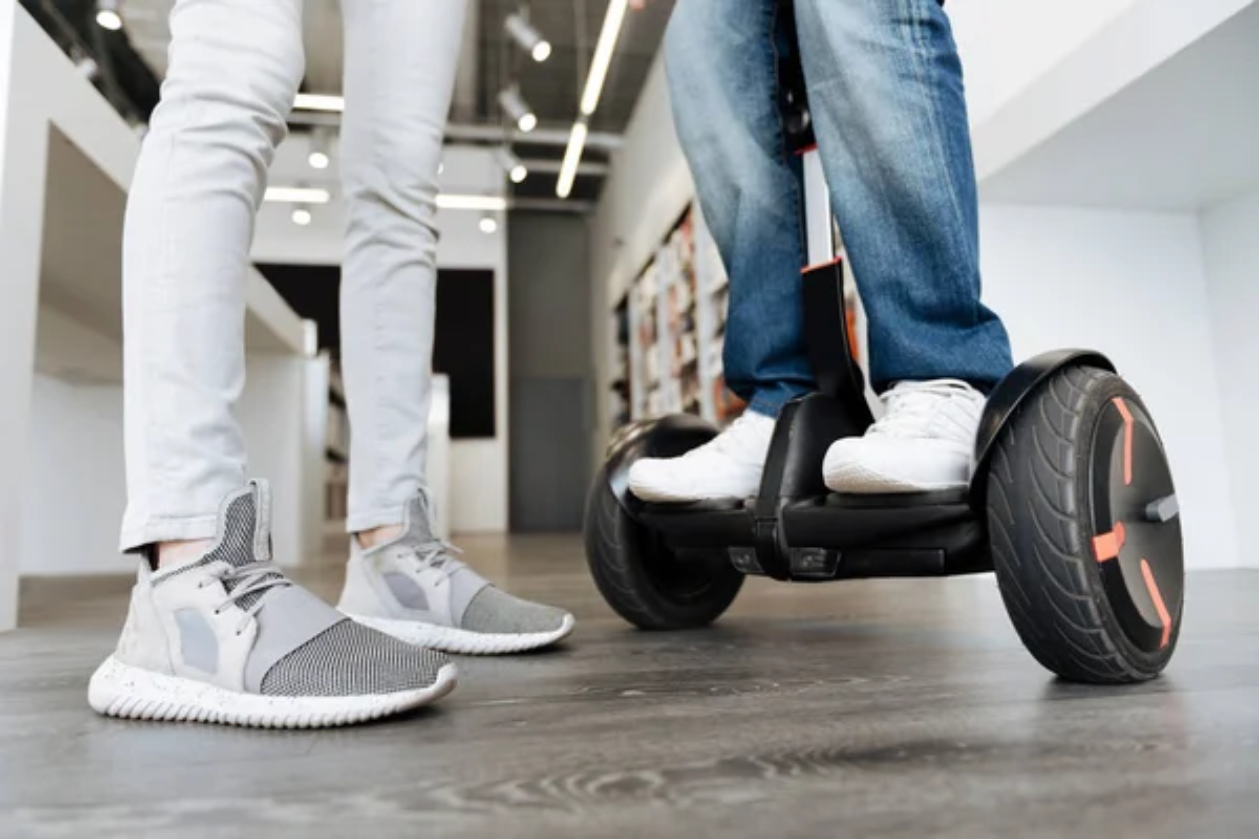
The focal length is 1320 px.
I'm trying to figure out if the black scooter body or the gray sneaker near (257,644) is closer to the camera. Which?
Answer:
the gray sneaker
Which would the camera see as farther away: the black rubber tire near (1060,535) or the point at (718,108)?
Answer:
the point at (718,108)
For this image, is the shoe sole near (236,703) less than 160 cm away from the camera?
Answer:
yes
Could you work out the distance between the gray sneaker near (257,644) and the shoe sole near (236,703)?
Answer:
4.6 cm
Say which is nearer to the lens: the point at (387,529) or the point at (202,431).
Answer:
the point at (202,431)
